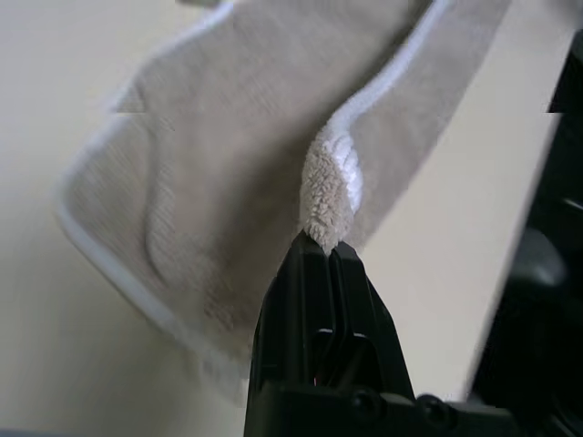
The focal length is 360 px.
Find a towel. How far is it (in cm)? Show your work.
Position in the image: (294, 114)
Opposite edges: (175, 43), (386, 212)
Apparent size = sqrt((386 - 175)^2 + (212 - 43)^2) = 270 px
Real size ≈ 16.1 cm
Depth = focal length * real size / apparent size = 360 * 16.1 / 270 = 21.5 cm
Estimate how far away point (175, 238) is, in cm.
17.9
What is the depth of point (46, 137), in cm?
16.8
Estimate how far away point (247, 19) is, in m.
0.224
